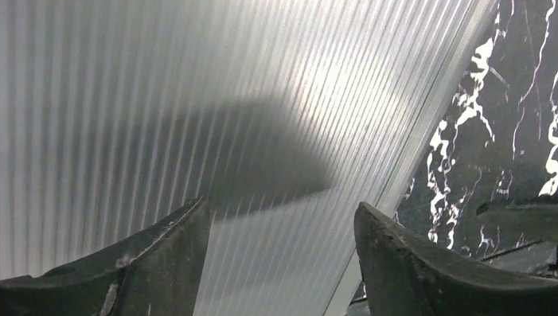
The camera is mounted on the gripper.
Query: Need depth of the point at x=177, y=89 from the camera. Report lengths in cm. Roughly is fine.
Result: It's 13 centimeters away.
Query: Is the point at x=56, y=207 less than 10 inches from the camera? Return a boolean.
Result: true
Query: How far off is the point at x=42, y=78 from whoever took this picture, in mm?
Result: Close to 116 millimeters.
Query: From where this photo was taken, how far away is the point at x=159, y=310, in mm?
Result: 92 millimeters.
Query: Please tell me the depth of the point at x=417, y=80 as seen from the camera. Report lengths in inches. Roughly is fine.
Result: 6 inches, roughly.
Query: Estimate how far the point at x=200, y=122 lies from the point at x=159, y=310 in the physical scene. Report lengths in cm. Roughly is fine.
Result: Close to 7 centimeters.
